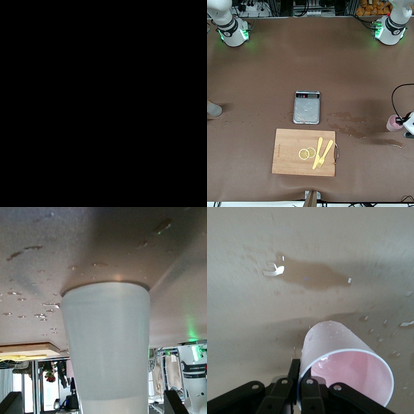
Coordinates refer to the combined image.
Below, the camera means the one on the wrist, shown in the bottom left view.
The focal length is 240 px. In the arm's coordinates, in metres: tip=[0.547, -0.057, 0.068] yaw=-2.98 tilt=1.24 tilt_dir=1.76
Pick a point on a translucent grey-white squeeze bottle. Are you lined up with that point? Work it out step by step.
Translucent grey-white squeeze bottle: at (108, 367)
Going straight down, the gripper lands at: (88, 290)
Offset right in the image ~ 0.011 m
Offset up in the image ~ 0.014 m, ignoring height (the point only appears below the landing spot because of the viewpoint)
Image right, in the arm's axes = (cos(yaw), sin(yaw)) = (cos(-2.98), sin(-2.98)) = (-0.987, -0.161)
Image up, in the arm's axes = (-sin(yaw), cos(yaw)) = (0.161, -0.987)
Move = offset right * image right + offset up * image up = 0.011 * (-0.987, -0.161) + 0.014 * (0.161, -0.987) = (-0.009, -0.016) m
Target = tip + move = (0.547, -0.057) + (-0.009, -0.016) = (0.538, -0.073) m
Distance to move = sqrt((-0.009)**2 + (-0.016)**2) = 0.018 m
Lined up (within 0.02 m)? 0.018 < 0.02, so yes
